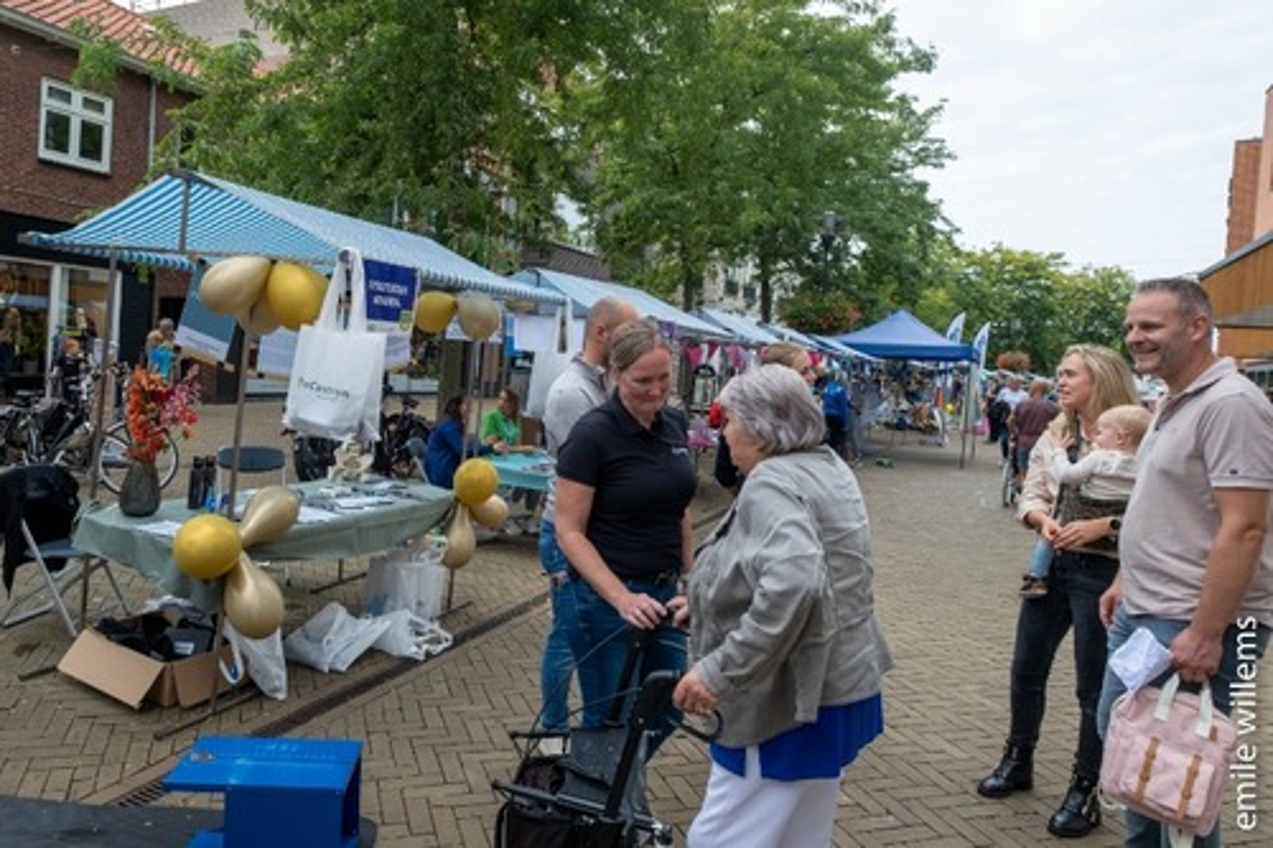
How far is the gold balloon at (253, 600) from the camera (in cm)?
440.6
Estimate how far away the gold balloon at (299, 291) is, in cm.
473.0
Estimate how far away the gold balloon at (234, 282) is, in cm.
463.3
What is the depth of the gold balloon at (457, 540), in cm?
627.7
